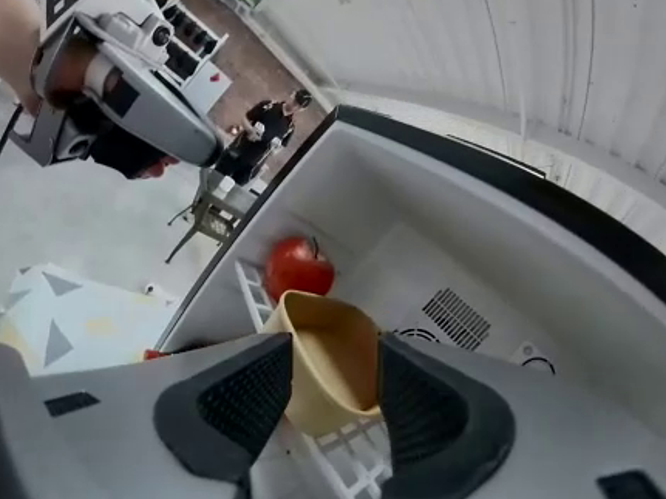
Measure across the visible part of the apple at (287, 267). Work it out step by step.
Physical size ≈ 7.6 cm
Endpoints: (263, 272), (330, 261)
Apparent size = sqrt((330 - 263)^2 + (272 - 261)^2) = 68 px
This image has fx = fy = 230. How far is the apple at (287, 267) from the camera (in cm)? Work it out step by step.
Depth = focal length * physical size / apparent size = 230 * 7.6 / 68 = 25.7 cm
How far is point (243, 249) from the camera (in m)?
0.262
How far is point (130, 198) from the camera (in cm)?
164.7
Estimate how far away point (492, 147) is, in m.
2.415
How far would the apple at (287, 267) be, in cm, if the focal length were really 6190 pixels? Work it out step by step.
Depth = focal length * physical size / apparent size = 6190 * 7.6 / 68 = 691.8 cm
